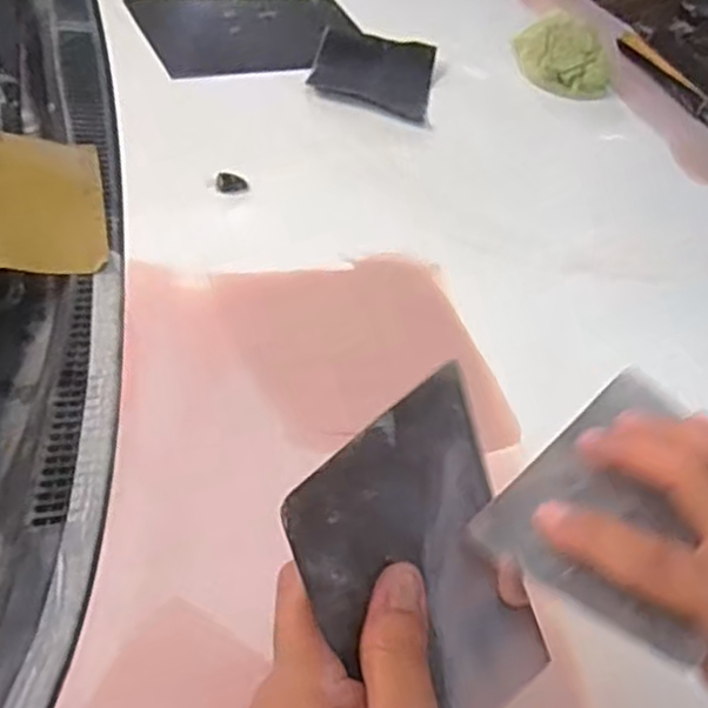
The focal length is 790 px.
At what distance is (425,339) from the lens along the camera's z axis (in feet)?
1.85

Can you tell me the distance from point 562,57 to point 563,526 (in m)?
0.72

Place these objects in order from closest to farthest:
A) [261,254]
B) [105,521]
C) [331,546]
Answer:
[331,546], [105,521], [261,254]

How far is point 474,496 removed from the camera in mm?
309

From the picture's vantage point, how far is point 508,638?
31.5 centimetres

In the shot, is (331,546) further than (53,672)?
No

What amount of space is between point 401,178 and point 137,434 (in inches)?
13.44

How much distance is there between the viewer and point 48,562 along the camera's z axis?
436 millimetres

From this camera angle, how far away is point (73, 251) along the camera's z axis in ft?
1.95

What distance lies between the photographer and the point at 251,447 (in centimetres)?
50.6

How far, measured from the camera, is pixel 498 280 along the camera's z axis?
654 mm

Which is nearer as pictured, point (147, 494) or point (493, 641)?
point (493, 641)

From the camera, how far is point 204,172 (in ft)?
2.17

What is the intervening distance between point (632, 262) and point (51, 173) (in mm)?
502

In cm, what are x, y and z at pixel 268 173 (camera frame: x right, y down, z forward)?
(-6.9, -14.9, 67.6)

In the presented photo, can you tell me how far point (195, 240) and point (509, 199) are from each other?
0.935 ft

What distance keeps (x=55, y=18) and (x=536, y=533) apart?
733 mm

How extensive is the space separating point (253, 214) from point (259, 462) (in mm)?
231

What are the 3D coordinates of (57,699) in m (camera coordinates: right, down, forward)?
(-0.145, 0.170, 0.389)

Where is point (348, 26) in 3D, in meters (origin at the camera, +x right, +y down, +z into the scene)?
(-0.003, -0.347, 0.872)

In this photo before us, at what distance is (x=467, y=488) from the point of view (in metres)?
0.31

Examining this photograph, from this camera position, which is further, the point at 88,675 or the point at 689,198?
the point at 689,198

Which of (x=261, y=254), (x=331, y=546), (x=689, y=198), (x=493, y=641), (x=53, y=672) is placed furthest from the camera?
(x=689, y=198)
